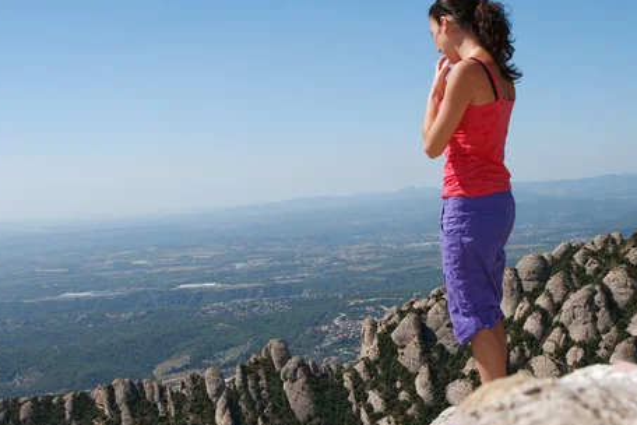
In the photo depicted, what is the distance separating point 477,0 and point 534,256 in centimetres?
5721

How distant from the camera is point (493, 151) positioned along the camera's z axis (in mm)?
5723

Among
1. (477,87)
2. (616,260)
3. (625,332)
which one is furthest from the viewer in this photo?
(616,260)

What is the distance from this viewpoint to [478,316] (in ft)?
18.4

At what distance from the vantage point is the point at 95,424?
60.1 metres

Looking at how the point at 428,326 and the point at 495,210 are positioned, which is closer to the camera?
the point at 495,210

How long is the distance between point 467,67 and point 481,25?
2.00ft

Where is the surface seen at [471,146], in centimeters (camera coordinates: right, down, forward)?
(146, -63, 565)

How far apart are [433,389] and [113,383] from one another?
111 ft

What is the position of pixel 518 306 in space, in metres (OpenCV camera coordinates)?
(18.39, 8.63, 54.53)

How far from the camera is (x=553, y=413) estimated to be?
3.33m

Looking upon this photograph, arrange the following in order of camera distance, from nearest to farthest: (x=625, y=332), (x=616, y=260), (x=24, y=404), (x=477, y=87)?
(x=477, y=87) → (x=625, y=332) → (x=616, y=260) → (x=24, y=404)

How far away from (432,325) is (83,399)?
36.8 meters

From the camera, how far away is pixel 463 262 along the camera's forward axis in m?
5.59

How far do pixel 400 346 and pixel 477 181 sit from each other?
170ft

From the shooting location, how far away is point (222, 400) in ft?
189

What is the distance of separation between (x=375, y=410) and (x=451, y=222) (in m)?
47.3

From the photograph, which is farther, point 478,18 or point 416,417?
point 416,417

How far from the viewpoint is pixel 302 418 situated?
53778 mm

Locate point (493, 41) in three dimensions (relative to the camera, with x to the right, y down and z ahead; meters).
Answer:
(1.70, -1.66, 5.69)

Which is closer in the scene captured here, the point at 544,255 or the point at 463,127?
the point at 463,127

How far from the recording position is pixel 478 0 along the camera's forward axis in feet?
19.0

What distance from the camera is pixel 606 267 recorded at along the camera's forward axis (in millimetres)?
52627
